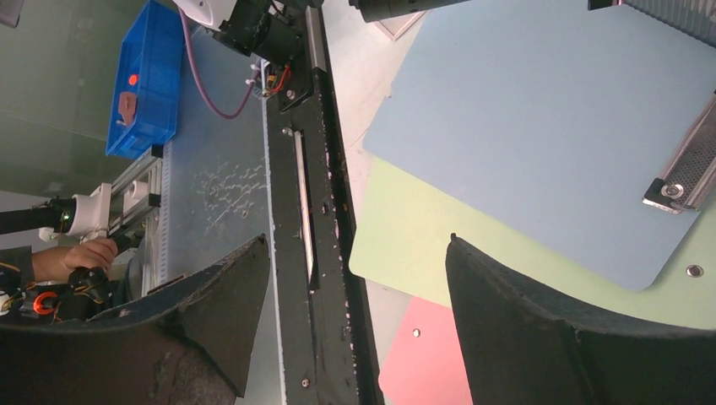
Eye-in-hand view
The scene depth at pixel <686, 197> is 0.233 metres.
The nearer to the camera, of pixel <471, 261> and pixel <52, 22>, is pixel <471, 261>.
The distance between the lens and pixel <529, 170> is 0.308 metres.
Of pixel <578, 375> and pixel <184, 100>, the one in front from the camera's view is pixel <578, 375>.
Pixel <110, 366> appears at a camera distance of 0.054 metres.
